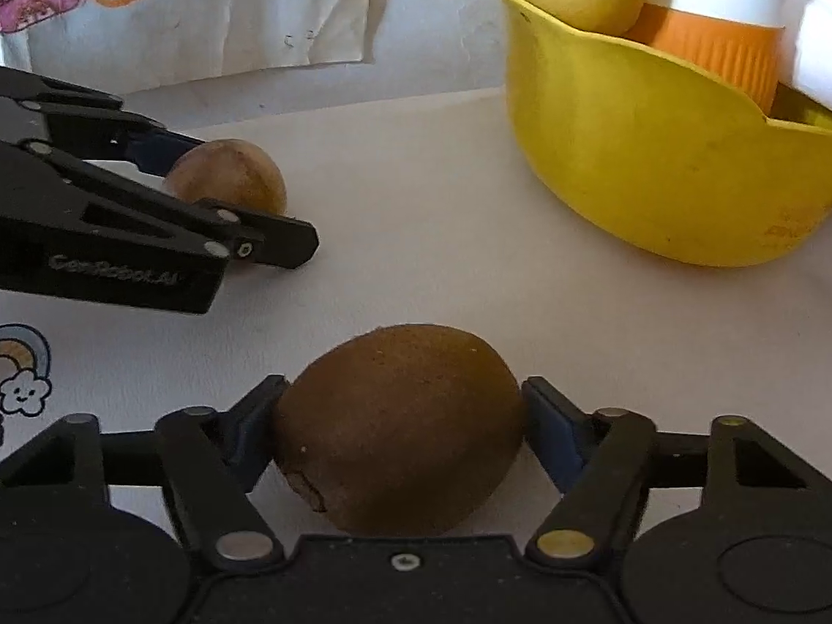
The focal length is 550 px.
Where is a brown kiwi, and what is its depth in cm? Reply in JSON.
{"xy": [401, 427], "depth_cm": 10.1}
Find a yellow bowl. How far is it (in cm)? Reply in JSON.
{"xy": [661, 153], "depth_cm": 16.4}
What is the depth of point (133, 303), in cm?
12.5
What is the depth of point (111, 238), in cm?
11.1
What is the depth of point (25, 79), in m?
0.167
